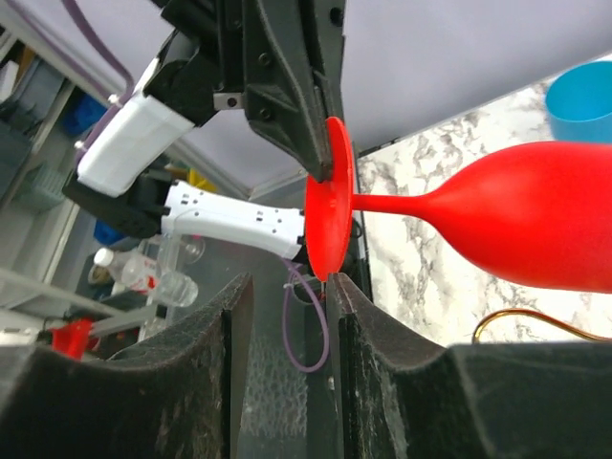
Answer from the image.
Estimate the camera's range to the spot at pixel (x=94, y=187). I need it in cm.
The depth is 43.8 centimetres.
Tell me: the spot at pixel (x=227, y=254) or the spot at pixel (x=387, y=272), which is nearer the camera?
The spot at pixel (x=387, y=272), I think.
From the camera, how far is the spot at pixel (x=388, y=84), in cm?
68.1 centimetres.
